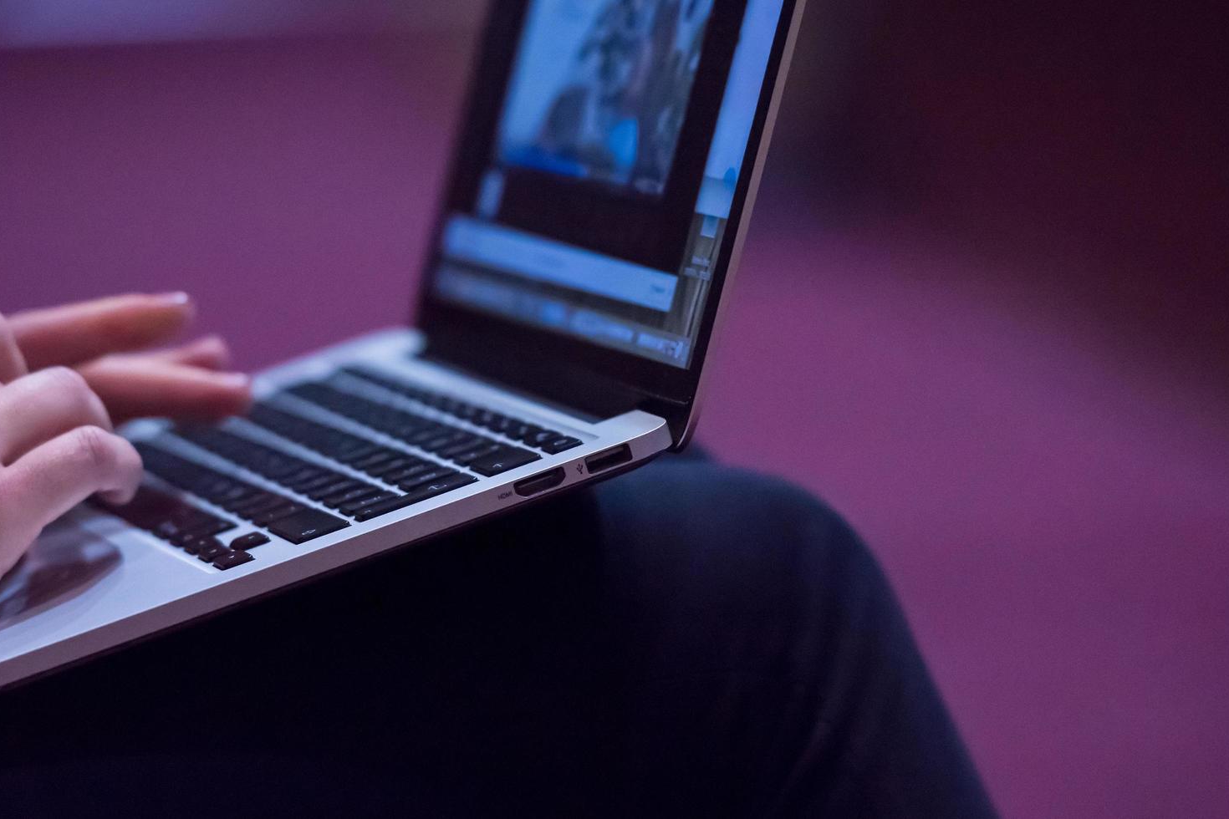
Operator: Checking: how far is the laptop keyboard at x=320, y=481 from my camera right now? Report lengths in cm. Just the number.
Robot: 37.8
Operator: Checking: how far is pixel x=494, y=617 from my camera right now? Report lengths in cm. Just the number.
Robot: 34.8
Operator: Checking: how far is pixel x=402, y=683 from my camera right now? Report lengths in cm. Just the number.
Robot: 33.7
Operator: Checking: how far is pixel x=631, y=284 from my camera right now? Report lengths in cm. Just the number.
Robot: 42.0
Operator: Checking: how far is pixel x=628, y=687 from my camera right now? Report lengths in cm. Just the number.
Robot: 34.8
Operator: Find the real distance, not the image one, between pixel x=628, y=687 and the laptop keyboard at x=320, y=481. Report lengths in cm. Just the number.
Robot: 9.1
